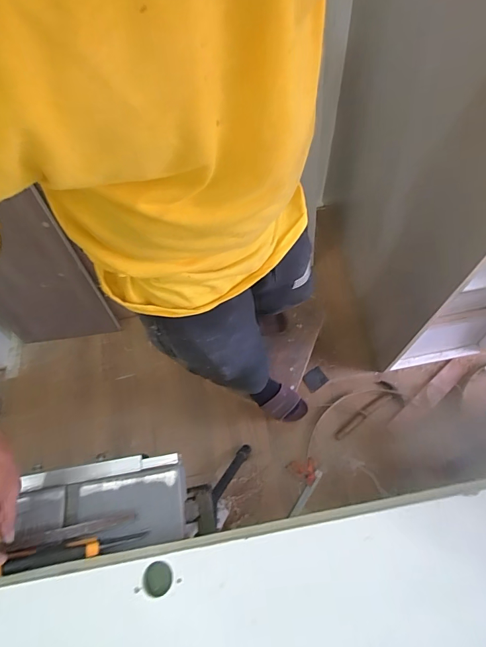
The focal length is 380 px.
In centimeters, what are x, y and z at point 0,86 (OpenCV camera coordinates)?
(-10.0, -9.9, 15.7)

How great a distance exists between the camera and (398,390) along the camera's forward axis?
1.36 metres

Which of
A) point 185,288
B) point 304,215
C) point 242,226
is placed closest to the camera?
point 242,226

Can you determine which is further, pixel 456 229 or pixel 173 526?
pixel 456 229

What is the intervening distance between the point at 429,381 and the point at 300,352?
0.51 m

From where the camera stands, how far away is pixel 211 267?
46.7 centimetres

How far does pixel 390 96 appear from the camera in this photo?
1245mm

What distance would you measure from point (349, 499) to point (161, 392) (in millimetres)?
752

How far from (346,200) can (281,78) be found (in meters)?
1.34

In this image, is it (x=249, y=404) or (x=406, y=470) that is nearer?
(x=406, y=470)

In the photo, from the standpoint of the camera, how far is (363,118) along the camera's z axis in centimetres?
133.5

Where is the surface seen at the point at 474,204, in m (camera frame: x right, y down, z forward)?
(0.468, -0.242, 0.721)

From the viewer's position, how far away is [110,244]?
0.39 metres

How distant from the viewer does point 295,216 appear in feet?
1.84

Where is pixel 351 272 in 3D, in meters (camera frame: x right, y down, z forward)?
(0.445, -0.211, 1.499)

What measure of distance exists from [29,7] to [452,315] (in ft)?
4.49

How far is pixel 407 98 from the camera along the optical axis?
119.8cm

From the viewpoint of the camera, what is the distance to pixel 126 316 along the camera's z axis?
1550 millimetres

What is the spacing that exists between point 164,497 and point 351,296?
3.855 feet

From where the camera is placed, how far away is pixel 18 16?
0.463ft

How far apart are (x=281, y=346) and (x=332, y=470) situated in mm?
445

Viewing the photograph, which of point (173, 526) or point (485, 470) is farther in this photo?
point (485, 470)

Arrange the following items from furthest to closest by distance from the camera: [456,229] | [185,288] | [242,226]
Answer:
[456,229] → [185,288] → [242,226]
